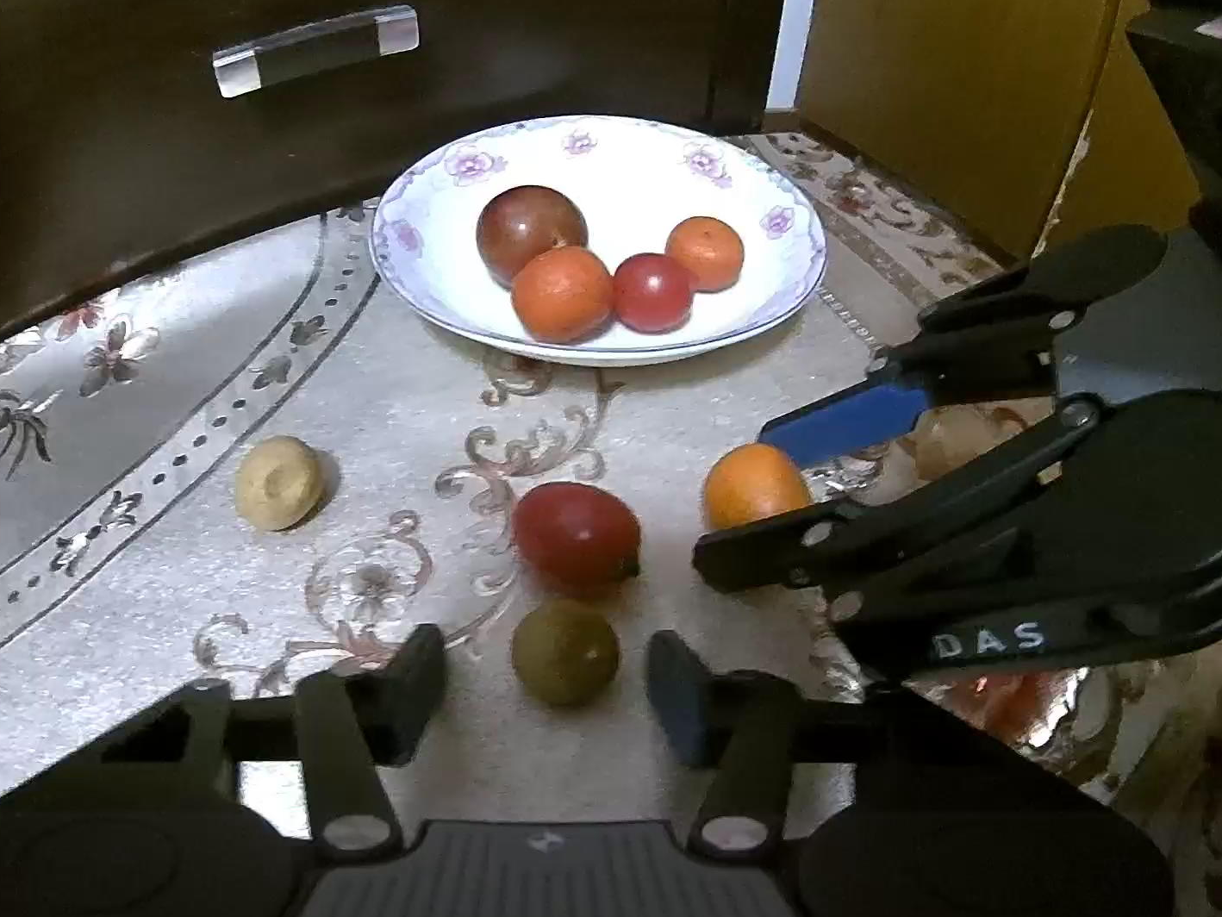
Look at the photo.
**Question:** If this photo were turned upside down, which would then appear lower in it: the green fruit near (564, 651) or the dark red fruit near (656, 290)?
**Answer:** the dark red fruit

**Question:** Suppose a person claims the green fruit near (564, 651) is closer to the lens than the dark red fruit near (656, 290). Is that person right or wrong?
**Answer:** right

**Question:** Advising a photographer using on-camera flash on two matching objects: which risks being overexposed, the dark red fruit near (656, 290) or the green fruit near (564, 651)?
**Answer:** the green fruit

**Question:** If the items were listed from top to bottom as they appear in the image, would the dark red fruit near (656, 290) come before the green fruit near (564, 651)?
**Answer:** yes

